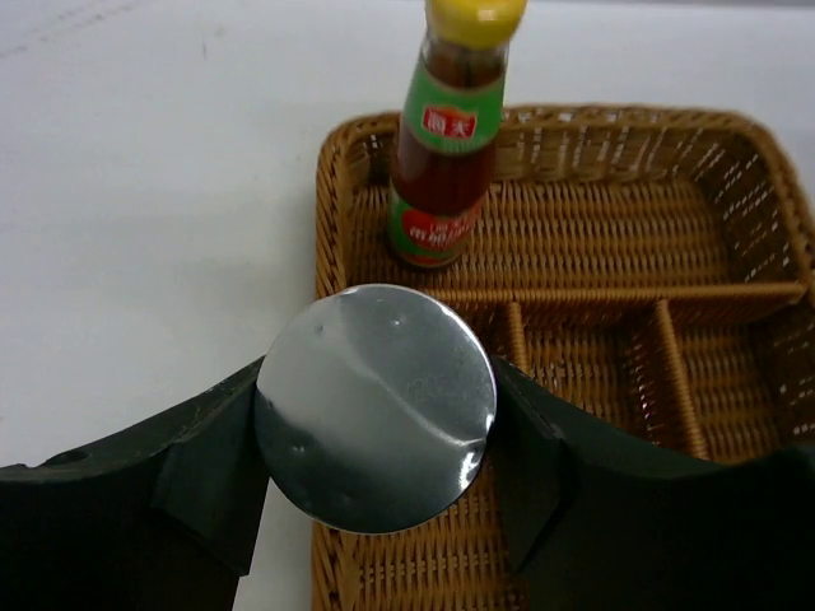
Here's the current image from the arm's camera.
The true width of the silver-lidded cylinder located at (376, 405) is 5.6 centimetres.
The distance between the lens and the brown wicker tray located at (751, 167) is 31.8 centimetres.
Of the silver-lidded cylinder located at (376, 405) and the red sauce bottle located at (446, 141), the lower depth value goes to the silver-lidded cylinder.
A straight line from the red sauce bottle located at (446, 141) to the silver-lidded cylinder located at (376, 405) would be 13.2 centimetres long.
